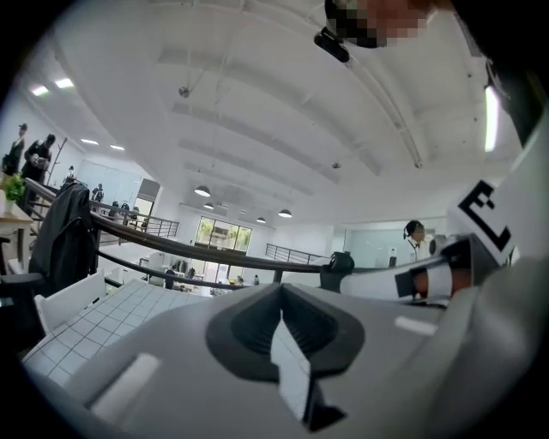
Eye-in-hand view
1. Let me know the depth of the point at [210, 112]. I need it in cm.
234.3 centimeters.
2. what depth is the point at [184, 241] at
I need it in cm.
It's roughly 497.0 centimeters from the lens.
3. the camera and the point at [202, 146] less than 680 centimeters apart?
yes
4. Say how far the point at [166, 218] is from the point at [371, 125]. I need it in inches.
approx 273.8 inches
